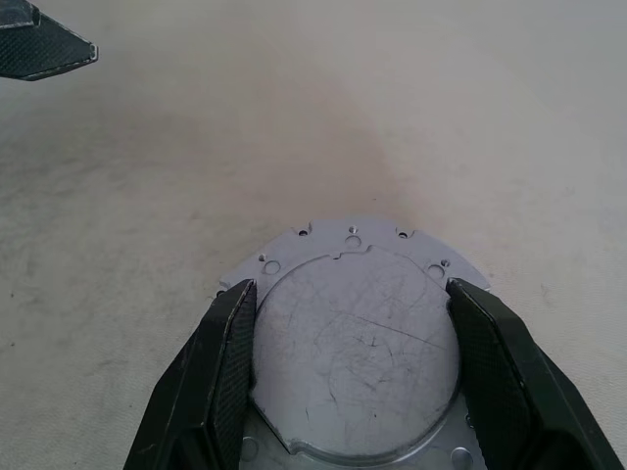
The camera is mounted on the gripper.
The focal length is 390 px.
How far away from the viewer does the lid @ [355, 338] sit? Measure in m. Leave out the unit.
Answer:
0.093
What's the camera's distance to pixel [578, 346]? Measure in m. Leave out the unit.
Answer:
0.121
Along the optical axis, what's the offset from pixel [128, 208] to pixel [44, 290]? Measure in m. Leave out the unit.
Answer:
-0.022
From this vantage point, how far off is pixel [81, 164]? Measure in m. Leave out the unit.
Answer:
0.173
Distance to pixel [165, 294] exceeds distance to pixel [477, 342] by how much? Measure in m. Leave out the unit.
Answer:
0.051
